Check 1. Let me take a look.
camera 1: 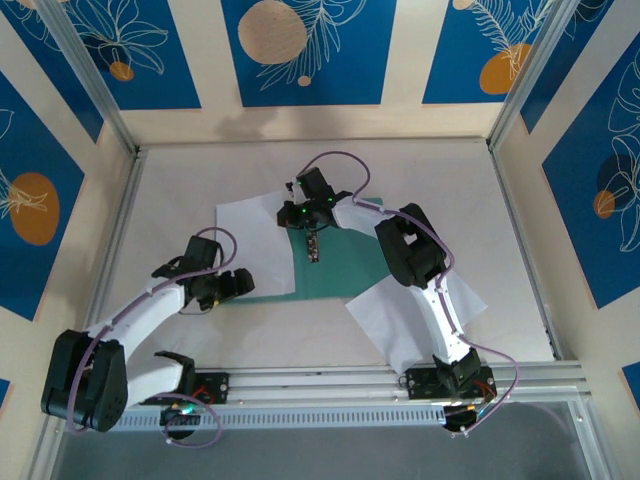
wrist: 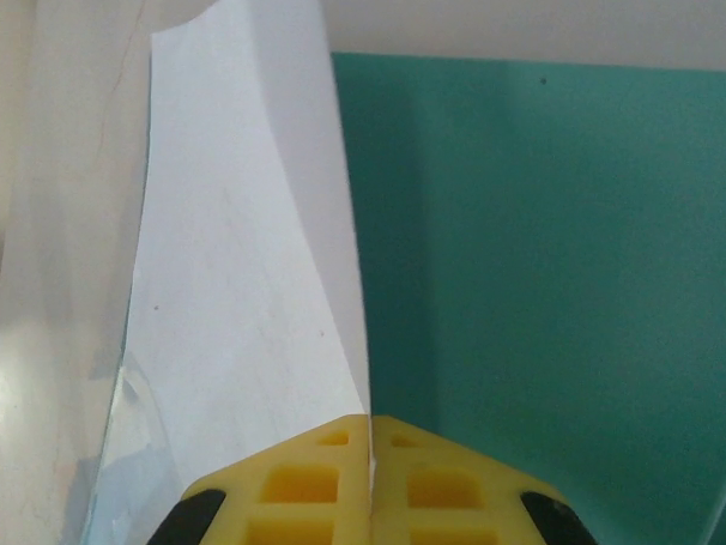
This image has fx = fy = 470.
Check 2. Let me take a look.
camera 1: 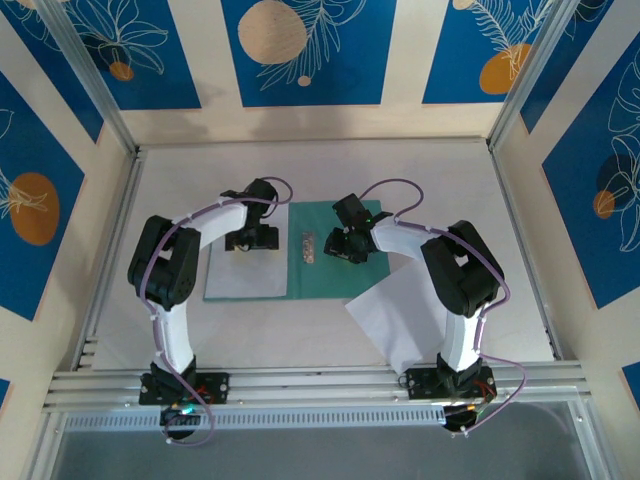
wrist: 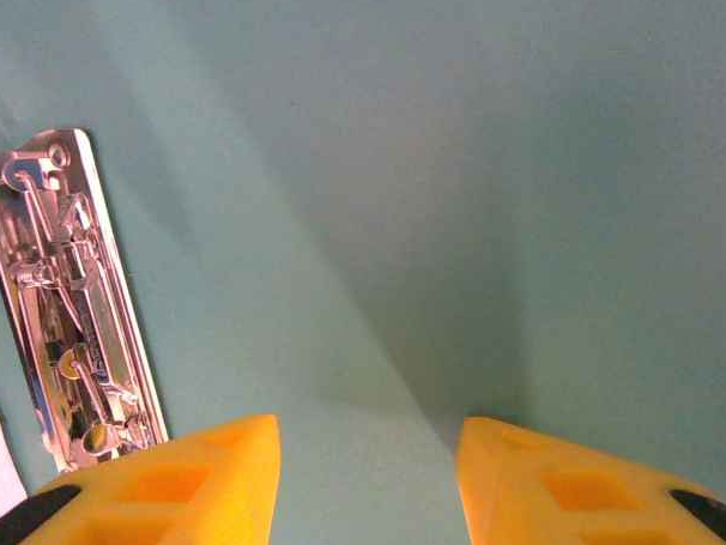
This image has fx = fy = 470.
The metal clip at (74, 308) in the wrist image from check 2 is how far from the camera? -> 11.9 centimeters
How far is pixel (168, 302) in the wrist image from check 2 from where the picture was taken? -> 11.4 centimeters
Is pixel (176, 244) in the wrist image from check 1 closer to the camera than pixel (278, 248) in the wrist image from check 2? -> nope
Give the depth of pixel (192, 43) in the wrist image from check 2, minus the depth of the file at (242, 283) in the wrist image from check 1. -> -7.8 centimeters
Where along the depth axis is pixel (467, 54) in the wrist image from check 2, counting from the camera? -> 7.5 centimeters
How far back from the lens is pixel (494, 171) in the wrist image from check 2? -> 7.8 centimeters
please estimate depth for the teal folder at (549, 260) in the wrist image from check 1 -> 9.8 centimeters
